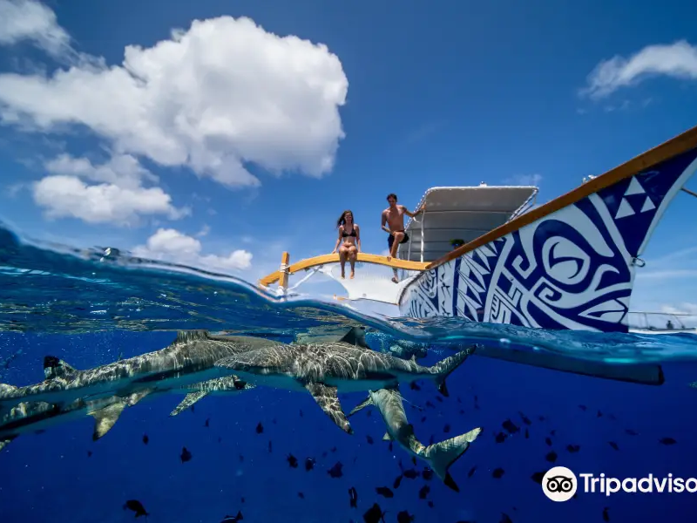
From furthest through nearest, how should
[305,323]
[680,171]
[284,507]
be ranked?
[284,507] → [305,323] → [680,171]

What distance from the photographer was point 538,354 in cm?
852

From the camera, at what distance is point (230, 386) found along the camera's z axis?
27.7 feet

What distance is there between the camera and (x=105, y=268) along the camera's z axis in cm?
688

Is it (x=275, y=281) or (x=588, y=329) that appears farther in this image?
(x=275, y=281)

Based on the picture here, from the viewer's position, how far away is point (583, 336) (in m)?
5.37

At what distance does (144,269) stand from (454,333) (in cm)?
782

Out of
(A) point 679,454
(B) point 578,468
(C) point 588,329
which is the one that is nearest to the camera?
(C) point 588,329

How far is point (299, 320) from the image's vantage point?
10.6 m

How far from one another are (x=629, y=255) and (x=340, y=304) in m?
6.15

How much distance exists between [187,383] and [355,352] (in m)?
3.90

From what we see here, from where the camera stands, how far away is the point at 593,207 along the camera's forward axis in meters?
4.21

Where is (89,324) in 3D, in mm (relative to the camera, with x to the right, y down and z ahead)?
(-9775, 2398, 12120)

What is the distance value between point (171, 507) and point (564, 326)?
17026 mm

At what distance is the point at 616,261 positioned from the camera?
13.4 ft

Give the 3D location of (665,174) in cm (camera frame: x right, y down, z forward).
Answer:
(351, -96, 362)

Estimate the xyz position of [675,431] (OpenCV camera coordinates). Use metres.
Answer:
(33.77, 17.54, 33.66)

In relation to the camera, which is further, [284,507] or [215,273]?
[284,507]

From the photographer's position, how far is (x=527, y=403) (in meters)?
29.4

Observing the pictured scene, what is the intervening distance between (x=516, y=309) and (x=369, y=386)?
326 centimetres

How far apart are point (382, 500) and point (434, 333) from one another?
42.7 ft

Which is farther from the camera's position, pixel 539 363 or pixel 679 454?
pixel 679 454

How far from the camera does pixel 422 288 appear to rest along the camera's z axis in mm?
8906
